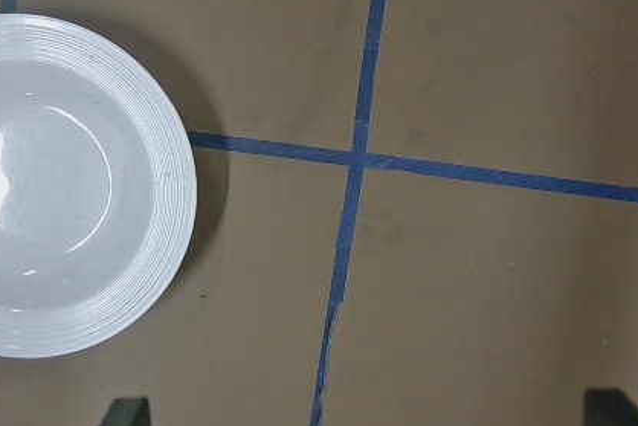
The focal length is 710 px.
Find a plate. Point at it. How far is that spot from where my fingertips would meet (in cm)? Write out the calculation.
Where the fingertips would meet: at (362, 408), depth: about 16.0 cm
Plate: at (20, 167), depth: about 47.6 cm
Ahead = object depth - fingertip depth = 47.6 - 16.0 = 31.6 cm
Right of the fingertips: about -20.6 cm
Down from the fingertips: about -4.8 cm
Straight-line distance = sqrt(ahead^2 + right^2 + down^2) = sqrt(31.6^2 + (-20.6)^2 + (-4.8)^2) = 38.0 cm
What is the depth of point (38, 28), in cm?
44.1
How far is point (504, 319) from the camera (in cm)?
50.3
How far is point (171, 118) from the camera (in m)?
0.450
